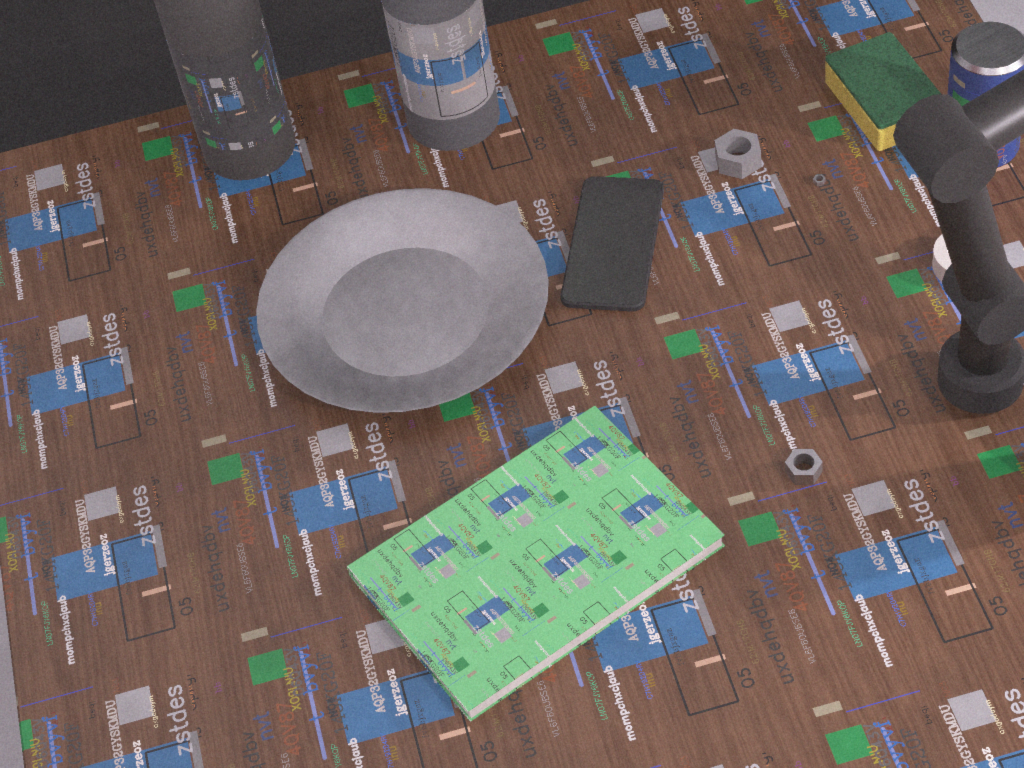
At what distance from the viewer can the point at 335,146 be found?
1.93 metres

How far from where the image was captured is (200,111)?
6.092 ft

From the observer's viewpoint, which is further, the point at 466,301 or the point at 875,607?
the point at 466,301

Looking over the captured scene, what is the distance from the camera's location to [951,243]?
4.960 ft

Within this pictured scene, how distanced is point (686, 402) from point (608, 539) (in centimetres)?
15.8

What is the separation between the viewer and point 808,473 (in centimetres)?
162.3

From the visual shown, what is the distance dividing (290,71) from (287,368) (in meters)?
0.73

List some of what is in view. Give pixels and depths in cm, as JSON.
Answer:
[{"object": "sponge", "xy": [877, 85], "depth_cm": 185.4}, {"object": "book", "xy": [534, 560], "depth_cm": 159.9}]

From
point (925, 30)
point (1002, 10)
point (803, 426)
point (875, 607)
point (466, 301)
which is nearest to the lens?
point (875, 607)

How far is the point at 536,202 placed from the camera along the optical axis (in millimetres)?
1857

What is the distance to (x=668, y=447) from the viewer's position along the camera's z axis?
1.67m

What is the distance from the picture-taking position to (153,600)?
163.3cm

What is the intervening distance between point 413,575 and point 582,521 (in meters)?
0.14

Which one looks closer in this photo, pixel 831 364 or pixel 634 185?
pixel 831 364

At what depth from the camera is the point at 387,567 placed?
161.0 centimetres

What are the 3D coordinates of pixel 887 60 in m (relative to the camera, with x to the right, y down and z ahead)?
(0.342, -0.295, 1.873)

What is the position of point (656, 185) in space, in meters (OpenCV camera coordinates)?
(0.129, -0.178, 1.843)

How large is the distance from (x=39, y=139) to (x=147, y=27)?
197 millimetres
